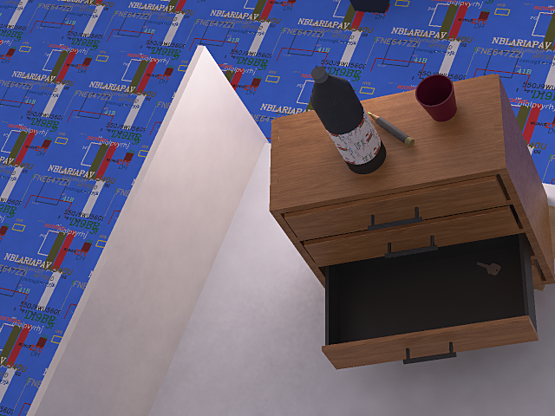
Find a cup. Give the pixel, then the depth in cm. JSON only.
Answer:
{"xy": [437, 97], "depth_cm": 302.0}

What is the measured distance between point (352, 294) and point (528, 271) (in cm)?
42.0

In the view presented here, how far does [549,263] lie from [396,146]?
1.657ft

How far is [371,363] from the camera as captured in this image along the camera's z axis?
10.453 feet

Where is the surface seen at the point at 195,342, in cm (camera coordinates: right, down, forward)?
(-20.5, 33.7, 356.5)

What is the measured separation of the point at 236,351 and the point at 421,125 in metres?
0.83

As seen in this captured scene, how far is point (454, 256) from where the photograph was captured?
3253 mm

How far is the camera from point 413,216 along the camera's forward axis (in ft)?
9.94

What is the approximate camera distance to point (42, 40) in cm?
536.8

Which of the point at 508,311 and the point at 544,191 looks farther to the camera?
the point at 544,191

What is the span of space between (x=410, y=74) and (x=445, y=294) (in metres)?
1.58

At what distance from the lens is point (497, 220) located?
3.04 m

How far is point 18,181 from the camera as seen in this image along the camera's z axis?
5043 millimetres

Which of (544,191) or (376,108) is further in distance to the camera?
(544,191)

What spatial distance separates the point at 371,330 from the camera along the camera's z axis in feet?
10.61

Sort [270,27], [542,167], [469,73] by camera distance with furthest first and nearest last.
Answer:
1. [270,27]
2. [469,73]
3. [542,167]

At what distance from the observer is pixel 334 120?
283.9 cm

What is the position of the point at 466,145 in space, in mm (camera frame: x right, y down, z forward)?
(391, -130, 2950)
